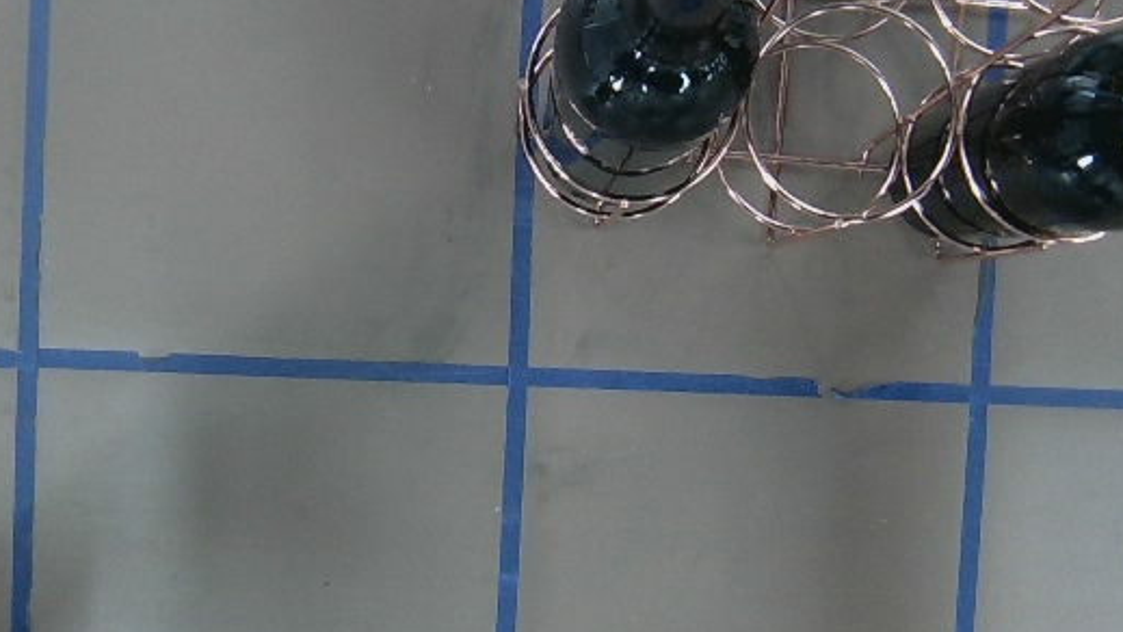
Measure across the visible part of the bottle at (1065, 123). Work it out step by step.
Actual span ~ 7.0 cm
Opposite edges: (1054, 52), (1084, 233)
Apparent span = sqrt((1084 - 1054)**2 + (233 - 52)**2) = 183 px
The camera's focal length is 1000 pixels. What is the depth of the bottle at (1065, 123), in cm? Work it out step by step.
Distance = focal length * actual span / apparent span = 1000 * 7.0 / 183 = 38.3 cm
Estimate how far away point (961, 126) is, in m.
0.42
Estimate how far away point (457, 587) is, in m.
0.51
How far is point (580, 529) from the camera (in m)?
0.51
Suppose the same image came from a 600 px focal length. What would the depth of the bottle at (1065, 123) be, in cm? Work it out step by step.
Distance = focal length * actual span / apparent span = 600 * 7.0 / 183 = 23.0 cm
